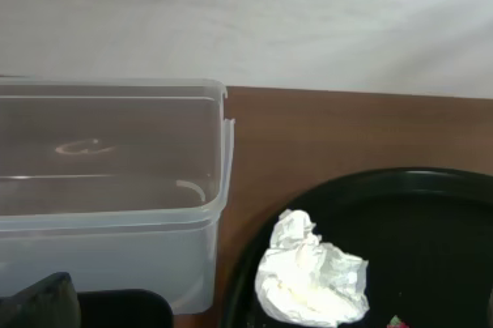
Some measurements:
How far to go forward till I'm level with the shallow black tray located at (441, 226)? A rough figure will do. Around 24 centimetres forward.
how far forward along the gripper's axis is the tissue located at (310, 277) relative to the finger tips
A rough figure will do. Estimated 15 centimetres.
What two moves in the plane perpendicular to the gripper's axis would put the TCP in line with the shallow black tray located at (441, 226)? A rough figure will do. Move the gripper 13 centimetres right and 16 centimetres down.
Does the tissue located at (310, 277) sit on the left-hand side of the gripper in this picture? No.
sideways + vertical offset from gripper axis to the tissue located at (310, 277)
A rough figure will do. The sideways and vertical offset from the gripper's axis to the tissue located at (310, 277) is 1 centimetre right and 13 centimetres down.
